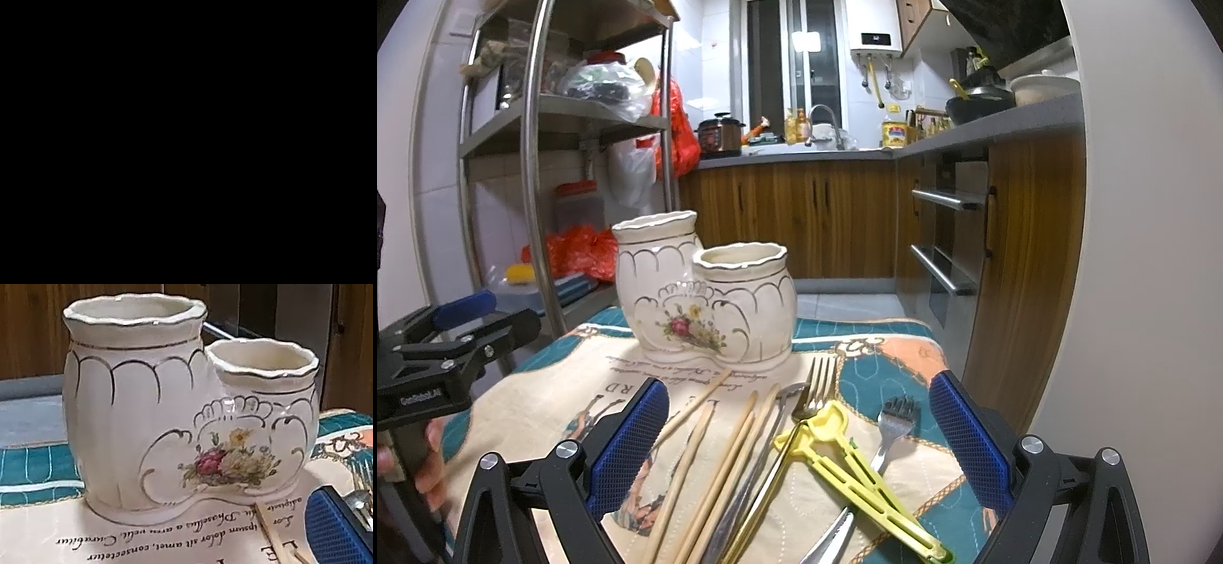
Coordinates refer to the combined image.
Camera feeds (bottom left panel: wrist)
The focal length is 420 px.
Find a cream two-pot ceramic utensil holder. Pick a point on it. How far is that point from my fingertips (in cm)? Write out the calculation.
Where the fingertips would meet: at (133, 488), depth: about 13.1 cm
Cream two-pot ceramic utensil holder: at (186, 408), depth: about 22.7 cm
Forward = object depth - fingertip depth = 22.7 - 13.1 = 9.6 cm
Right of the fingertips: about 2.9 cm
Down from the fingertips: about -1.9 cm
Straight-line distance = sqrt(forward^2 + right^2 + down^2) = sqrt(9.6^2 + 2.9^2 + (-1.9)^2) = 10.2 cm
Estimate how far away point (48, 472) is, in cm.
31.0
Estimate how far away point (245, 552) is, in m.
0.23
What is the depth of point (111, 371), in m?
0.22
